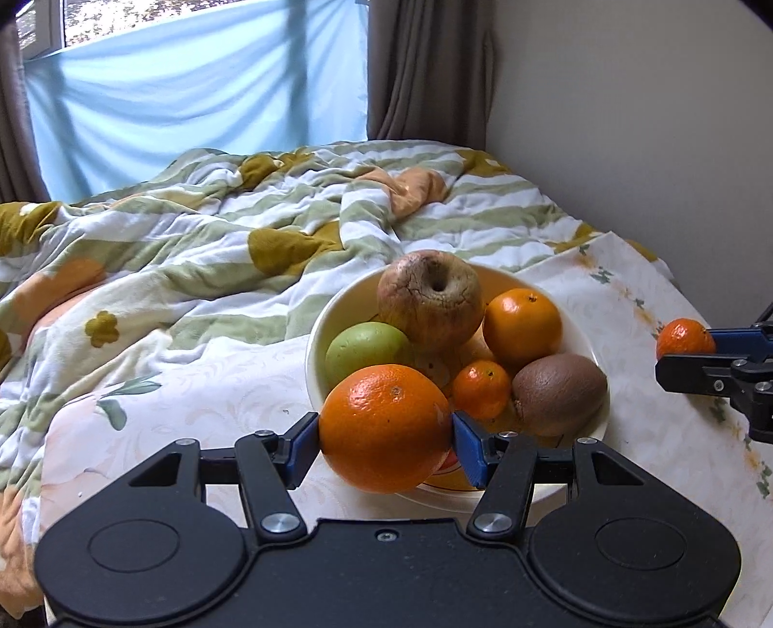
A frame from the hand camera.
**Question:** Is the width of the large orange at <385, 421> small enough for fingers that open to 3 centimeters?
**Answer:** No.

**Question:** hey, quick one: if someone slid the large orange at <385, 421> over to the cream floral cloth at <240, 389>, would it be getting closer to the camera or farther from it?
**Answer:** Farther.

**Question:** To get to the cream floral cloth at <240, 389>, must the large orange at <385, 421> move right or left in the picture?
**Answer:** Left.

